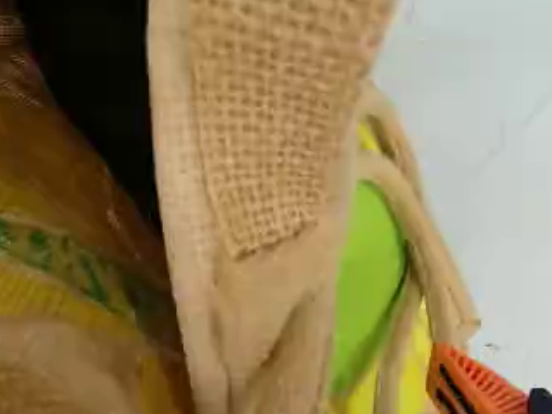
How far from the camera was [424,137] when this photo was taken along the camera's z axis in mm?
349

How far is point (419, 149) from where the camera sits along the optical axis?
1.153 feet

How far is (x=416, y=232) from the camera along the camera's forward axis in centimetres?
28.7

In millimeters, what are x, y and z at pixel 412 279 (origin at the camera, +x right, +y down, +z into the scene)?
(95, 52, 287)

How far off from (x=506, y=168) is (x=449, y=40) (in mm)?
115

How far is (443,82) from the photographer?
33.6cm

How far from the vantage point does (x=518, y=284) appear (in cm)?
39.3

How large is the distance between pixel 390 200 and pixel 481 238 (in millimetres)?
149

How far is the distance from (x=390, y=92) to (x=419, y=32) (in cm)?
4.4

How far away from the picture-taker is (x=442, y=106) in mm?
341

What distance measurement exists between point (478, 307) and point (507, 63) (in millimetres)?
216

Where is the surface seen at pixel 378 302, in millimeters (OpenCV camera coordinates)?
(68, 64, 270)

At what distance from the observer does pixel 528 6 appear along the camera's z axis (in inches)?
12.61

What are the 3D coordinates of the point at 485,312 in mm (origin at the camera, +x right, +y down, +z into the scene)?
(205, 105, 401)

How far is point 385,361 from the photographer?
0.244 meters

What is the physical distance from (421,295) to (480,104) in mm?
162

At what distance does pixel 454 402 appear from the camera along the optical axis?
0.497 ft
